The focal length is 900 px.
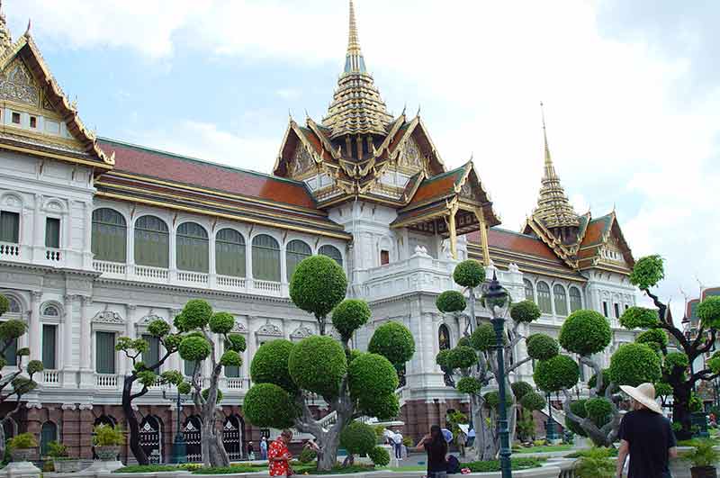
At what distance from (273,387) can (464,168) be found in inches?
1091

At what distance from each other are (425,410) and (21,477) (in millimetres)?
20395

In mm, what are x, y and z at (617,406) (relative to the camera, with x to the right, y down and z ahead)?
(7967, 5173, 27656)

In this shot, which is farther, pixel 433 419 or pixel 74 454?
pixel 433 419

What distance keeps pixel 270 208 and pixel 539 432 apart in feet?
57.0

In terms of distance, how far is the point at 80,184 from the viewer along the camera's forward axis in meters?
34.6

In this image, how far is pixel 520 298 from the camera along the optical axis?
47.1 meters

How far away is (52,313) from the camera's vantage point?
1294 inches

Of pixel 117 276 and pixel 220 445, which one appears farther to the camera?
pixel 117 276

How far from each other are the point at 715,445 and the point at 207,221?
23.9 meters

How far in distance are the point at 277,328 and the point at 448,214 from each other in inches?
414

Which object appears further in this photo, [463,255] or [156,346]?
[463,255]

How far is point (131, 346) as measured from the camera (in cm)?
2817

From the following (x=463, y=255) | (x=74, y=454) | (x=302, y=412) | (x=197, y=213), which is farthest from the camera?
(x=463, y=255)

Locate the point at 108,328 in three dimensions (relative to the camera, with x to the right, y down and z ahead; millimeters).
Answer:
(-9846, 3487, 35031)

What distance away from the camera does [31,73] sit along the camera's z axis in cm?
3466

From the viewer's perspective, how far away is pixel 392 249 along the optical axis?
4656 centimetres

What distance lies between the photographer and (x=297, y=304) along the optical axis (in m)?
22.1

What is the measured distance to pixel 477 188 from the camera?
1852 inches

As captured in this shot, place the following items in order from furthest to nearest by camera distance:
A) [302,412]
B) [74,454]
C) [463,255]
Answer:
[463,255], [74,454], [302,412]

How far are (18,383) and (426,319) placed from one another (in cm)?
1984

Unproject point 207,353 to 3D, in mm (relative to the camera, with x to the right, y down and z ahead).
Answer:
(-4349, 3258, 25516)

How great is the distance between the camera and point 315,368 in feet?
64.2
